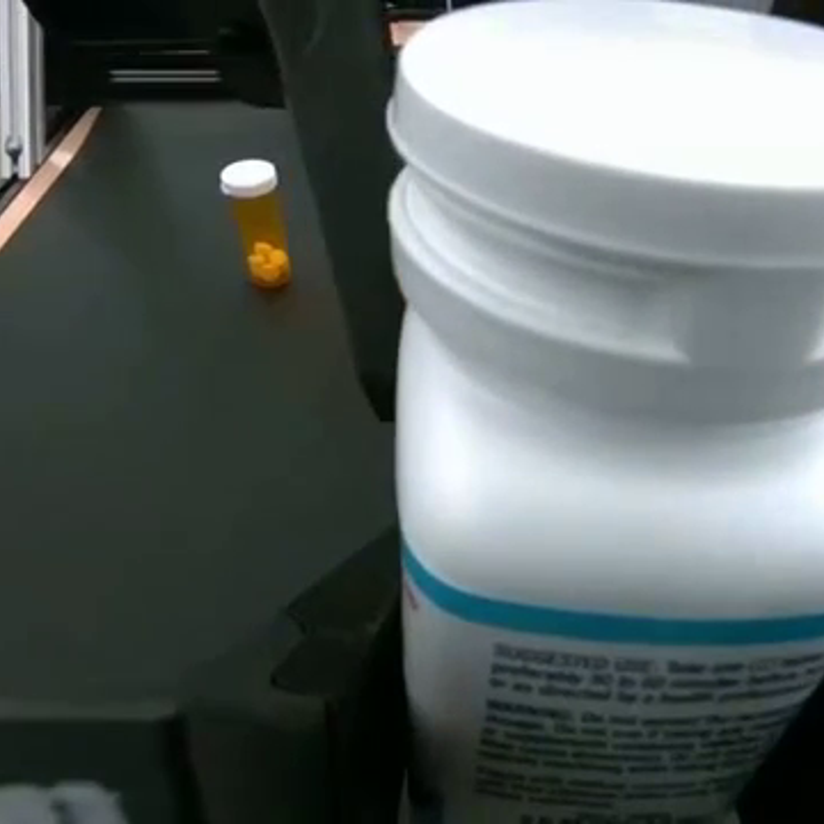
1. Taking x to grow rightward, would the offset dx = x_centre - x_object for the small orange bottle at (250, 175) be negative or positive?
positive
2. If a photographer sorted just the small orange bottle at (250, 175) and the large white cap at (667, 129) into near and far layers, would the large white cap at (667, 129) go in the foreground or the background?
the foreground
3. With sorted(objs, key=lambda o: o.x), would the large white cap at (667, 129) appear after or before a detection at the image's centre column?
after
4. If one person said the small orange bottle at (250, 175) is left of the large white cap at (667, 129) and another said the large white cap at (667, 129) is left of the small orange bottle at (250, 175), which claim would be wrong, the first claim or the second claim?
the second claim
